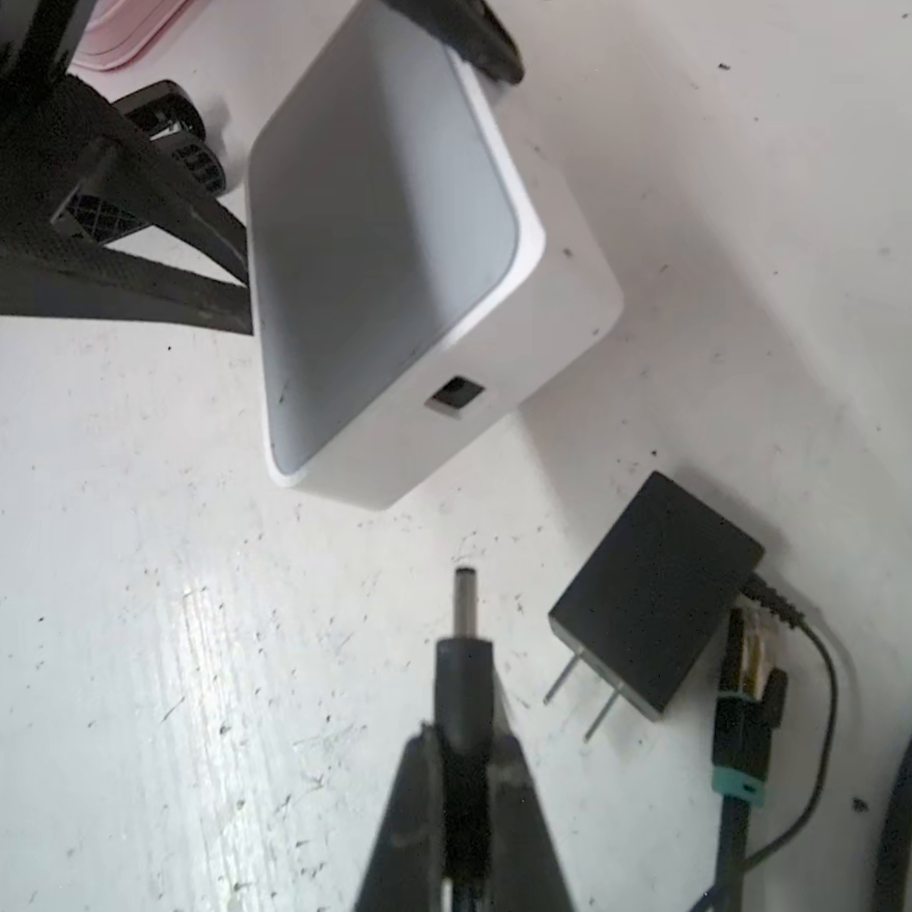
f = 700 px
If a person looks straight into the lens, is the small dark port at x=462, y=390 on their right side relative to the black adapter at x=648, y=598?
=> yes
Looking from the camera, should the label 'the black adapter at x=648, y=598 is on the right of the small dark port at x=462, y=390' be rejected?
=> no
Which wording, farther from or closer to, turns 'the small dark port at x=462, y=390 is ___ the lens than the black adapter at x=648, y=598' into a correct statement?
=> closer to
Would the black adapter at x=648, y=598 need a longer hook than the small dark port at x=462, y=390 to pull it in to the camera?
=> yes
